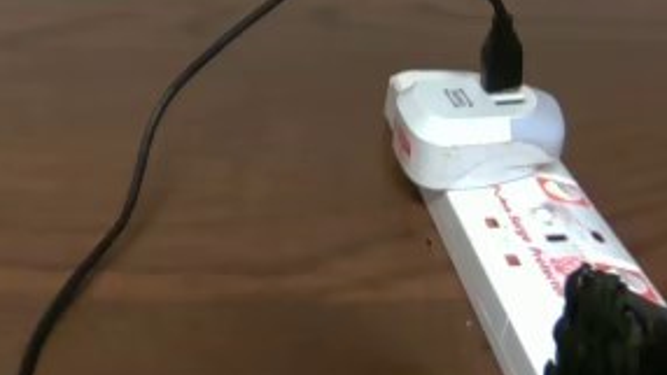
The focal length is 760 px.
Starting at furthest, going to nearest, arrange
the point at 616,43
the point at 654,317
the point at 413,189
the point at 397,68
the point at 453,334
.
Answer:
1. the point at 616,43
2. the point at 397,68
3. the point at 413,189
4. the point at 453,334
5. the point at 654,317

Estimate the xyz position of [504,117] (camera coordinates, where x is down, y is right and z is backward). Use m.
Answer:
(-0.031, 0.071, -0.346)

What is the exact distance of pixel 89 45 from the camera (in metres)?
0.49

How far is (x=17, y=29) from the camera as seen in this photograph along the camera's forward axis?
1.664ft

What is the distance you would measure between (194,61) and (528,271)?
25.8 centimetres

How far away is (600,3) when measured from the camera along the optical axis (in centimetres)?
58.4

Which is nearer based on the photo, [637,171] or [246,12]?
[637,171]

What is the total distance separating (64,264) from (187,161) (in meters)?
0.09

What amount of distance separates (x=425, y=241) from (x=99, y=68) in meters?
0.24

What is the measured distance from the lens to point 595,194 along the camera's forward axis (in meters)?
0.41

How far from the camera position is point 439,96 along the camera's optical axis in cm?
35.3

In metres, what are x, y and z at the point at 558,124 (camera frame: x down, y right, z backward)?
(-0.028, 0.093, -0.351)

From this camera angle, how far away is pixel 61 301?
1.029ft

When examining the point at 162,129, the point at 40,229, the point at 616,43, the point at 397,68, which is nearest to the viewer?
the point at 40,229

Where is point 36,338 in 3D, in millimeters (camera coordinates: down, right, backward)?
(62, -120, -297)

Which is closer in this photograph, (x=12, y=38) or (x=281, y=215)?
(x=281, y=215)

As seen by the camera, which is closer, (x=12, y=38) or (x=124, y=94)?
(x=124, y=94)

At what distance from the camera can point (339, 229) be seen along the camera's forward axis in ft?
1.21

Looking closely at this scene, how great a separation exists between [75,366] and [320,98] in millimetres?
227

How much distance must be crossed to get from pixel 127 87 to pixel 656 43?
34.5 cm

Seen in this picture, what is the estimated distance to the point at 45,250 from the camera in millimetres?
337

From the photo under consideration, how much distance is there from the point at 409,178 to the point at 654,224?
0.11 m

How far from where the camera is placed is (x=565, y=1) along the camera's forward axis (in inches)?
23.04
